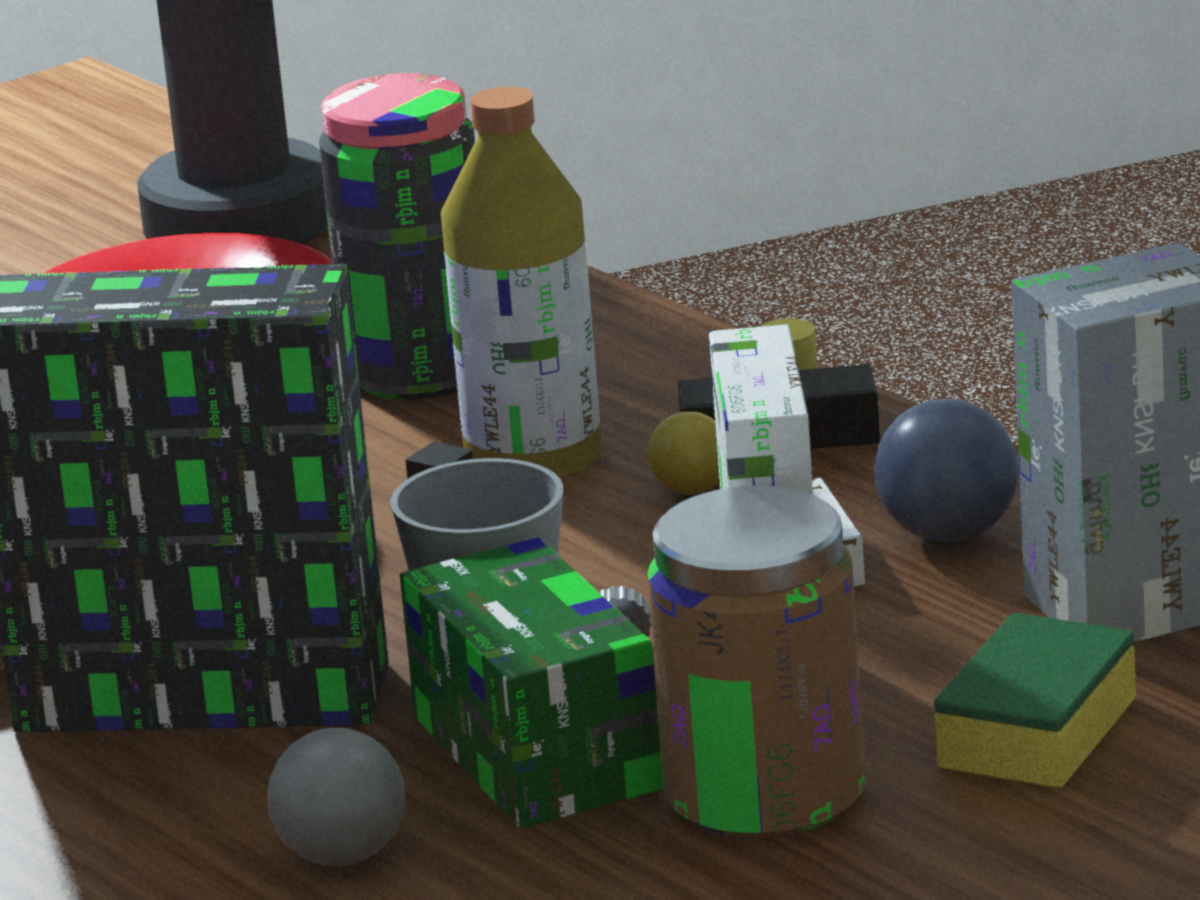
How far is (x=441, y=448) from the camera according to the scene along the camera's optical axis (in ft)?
7.403

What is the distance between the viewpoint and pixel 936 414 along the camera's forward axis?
214.5cm

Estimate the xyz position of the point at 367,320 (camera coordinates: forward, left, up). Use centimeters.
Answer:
(235.3, 11.7, 6.5)

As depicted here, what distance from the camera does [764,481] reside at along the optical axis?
6.405 feet

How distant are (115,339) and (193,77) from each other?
1.919ft

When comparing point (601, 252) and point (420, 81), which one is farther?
point (601, 252)

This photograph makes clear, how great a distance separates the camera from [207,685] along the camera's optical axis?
204.7 cm

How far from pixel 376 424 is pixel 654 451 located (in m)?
0.184

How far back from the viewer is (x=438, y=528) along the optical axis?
6.698 ft

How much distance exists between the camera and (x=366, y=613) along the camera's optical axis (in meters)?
2.046

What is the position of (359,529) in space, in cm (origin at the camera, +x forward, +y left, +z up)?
(203.4, 10.5, -3.5)

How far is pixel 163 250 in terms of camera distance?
99.78 inches

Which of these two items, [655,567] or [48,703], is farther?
[48,703]

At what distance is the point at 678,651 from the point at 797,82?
303.9 centimetres

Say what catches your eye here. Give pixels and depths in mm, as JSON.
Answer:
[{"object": "jar", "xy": [395, 223], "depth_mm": 2325}, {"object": "ball", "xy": [336, 797], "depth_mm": 1902}]

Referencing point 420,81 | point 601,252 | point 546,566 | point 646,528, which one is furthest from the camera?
point 601,252

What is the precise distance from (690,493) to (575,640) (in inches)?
11.56

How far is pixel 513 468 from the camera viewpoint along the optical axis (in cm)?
210.0
